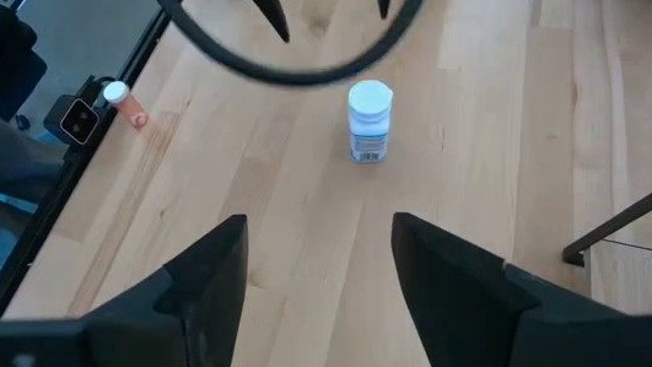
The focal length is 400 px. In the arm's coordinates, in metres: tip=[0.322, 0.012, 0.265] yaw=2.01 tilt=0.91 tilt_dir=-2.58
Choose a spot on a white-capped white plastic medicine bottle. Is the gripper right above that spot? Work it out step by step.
White-capped white plastic medicine bottle: pixel (370, 92)
Spot straight below the gripper: (349, 348)
Gap right in the image ≈ 0.036 m
Gap up in the image ≈ 0.204 m
Image right, in the arm's axes = (cos(yaw), sin(yaw)) = (cos(2.01), sin(2.01)) = (-0.425, 0.905)
Image up, in the arm's axes = (-sin(yaw), cos(yaw)) = (-0.905, -0.425)
Move = gap right × image right + gap up × image up = 0.036 × (-0.425, 0.905) + 0.204 × (-0.905, -0.425) = (-0.200, -0.054) m
Target = tip + move = (0.322, 0.012) + (-0.200, -0.054) = (0.122, -0.042) m
Distance to move = √((-0.200)² + (-0.054)²) = 0.207 m
Lined up (within 0.02 m)? 0.207 ≥ 0.02, so no
